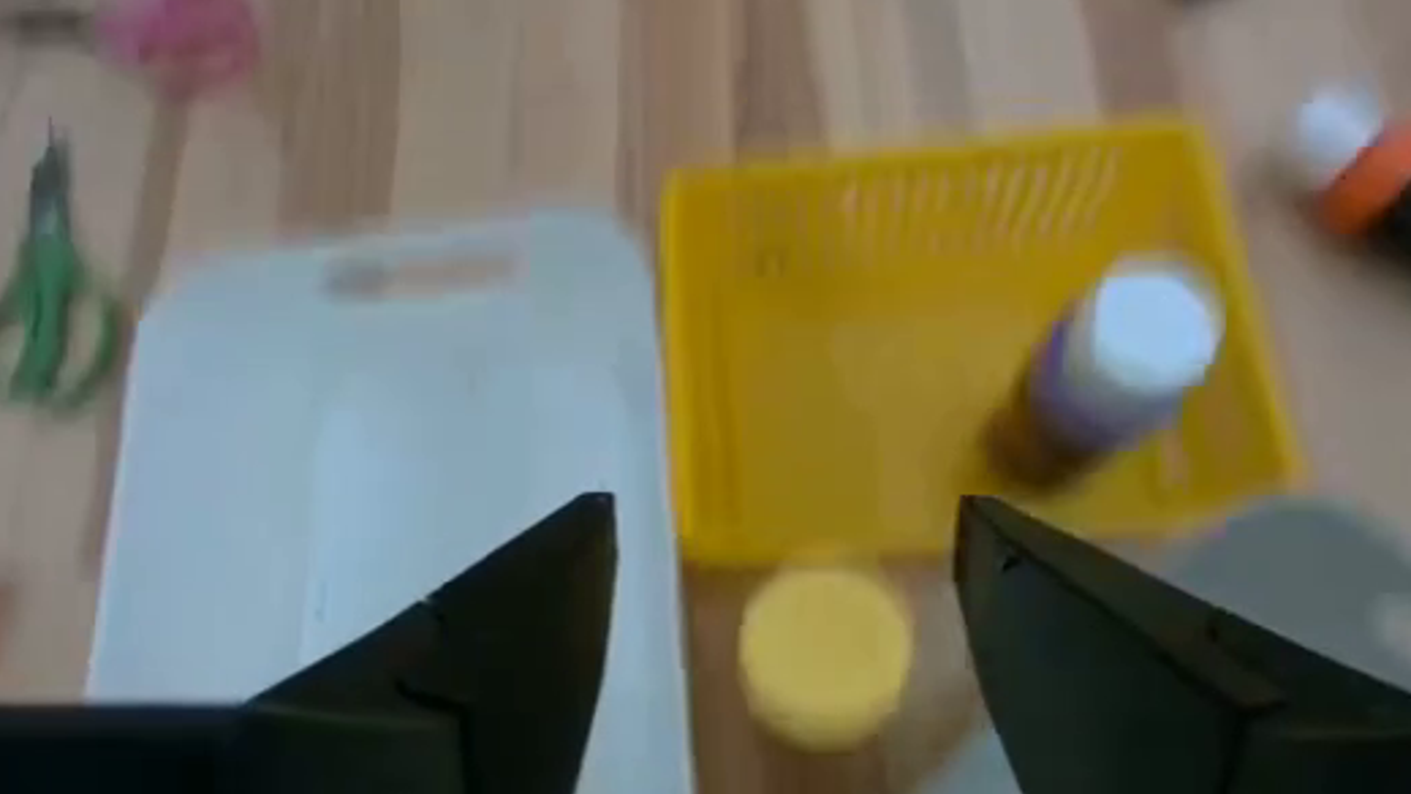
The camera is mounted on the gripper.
(1) How wide is the round yellow cap at pixel (827, 648) from the gripper's point of view?
Solution: approx. 32 millimetres
(2) camera to the round yellow cap at pixel (827, 648) distance pls
Solution: approx. 169 millimetres
(3) Tell me the distance from the camera to the yellow basket at pixel (876, 275).
Solution: approx. 294 millimetres
